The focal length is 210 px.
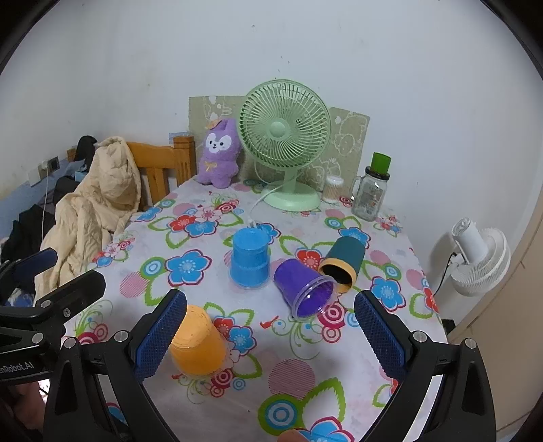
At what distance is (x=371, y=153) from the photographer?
22.60 inches

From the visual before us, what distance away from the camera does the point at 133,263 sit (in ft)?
1.117

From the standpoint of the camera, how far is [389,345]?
68 mm

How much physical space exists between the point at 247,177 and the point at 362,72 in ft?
1.722

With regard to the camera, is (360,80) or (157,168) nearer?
(360,80)

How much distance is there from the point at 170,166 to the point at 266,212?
445 millimetres

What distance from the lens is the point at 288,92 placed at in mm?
369

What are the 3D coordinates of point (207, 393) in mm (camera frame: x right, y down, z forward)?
(-74, 190, 186)

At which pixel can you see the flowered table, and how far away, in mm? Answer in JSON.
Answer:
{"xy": [353, 362], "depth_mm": 230}

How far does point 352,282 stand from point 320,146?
0.292m

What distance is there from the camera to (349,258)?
0.326 metres

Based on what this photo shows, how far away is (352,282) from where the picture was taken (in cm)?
30.7

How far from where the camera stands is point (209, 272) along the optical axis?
1.147ft

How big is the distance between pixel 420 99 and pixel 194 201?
766 mm

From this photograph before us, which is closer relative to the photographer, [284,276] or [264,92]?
[284,276]

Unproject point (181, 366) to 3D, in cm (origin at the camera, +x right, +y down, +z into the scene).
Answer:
(-10.5, 15.7, 19.5)

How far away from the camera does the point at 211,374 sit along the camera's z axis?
208 millimetres
